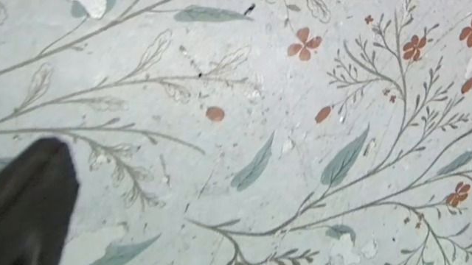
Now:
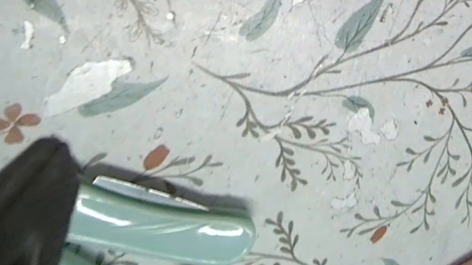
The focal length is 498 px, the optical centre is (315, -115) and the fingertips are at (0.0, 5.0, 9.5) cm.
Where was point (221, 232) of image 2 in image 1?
out of view
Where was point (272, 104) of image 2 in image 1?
[260, 244]
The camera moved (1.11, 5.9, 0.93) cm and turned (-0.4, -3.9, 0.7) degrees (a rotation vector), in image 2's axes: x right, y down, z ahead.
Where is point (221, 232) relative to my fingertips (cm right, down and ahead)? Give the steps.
Same point in image 1: out of view, so can't triangulate
Depth ~ 21.0 cm
Right of the camera ~ -3.9 cm
Down from the camera ~ 13.8 cm
Offset = (right, down, depth) - fingertips = (-3.9, 13.8, 21.0) - (0.0, 5.0, 9.5) = (-3.9, 8.8, 11.5) cm
If I closed now, would that point be between the fingertips? no
